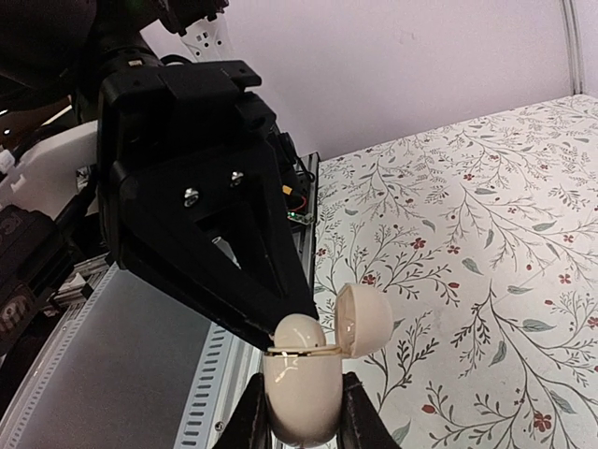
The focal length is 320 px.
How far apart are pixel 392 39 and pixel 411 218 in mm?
424

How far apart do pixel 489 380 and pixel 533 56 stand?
0.756 metres

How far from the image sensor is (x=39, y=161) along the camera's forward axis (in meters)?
0.082

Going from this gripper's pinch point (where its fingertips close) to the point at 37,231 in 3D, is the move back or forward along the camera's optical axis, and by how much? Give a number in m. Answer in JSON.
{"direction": "back", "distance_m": 0.017}

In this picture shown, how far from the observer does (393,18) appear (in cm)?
55.7

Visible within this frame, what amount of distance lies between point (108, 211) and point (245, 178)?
60 millimetres

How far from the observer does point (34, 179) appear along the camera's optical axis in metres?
0.083

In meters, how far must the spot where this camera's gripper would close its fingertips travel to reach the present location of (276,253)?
0.050

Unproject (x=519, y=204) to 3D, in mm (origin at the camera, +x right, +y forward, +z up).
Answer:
(282, 342, 23)

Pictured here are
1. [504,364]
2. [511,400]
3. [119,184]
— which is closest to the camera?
[119,184]

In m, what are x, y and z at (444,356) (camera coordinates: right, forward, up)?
(0.123, 0.236, -0.114)

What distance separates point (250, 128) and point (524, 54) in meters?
0.793

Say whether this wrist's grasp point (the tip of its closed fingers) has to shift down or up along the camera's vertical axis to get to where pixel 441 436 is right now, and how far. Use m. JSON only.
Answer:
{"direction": "down", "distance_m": 0.104}

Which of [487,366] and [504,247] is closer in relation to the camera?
[487,366]

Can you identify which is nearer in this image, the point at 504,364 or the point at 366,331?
the point at 366,331

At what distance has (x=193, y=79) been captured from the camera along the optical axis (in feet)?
0.325

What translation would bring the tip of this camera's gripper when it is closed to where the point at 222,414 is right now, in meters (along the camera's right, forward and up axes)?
(-0.075, 0.168, -0.132)

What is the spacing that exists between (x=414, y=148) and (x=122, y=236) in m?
0.574

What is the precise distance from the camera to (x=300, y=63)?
0.627m

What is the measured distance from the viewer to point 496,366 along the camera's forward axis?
0.676 ft

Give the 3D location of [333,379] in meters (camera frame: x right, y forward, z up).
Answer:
(0.008, 0.072, -0.039)

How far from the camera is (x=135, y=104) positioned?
8.7cm

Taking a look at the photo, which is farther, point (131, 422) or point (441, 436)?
point (131, 422)

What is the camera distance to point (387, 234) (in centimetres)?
40.4

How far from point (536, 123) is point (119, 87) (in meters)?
0.680

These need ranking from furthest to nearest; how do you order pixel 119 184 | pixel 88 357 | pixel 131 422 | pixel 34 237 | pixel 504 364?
1. pixel 88 357
2. pixel 131 422
3. pixel 504 364
4. pixel 119 184
5. pixel 34 237

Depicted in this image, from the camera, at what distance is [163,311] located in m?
0.440
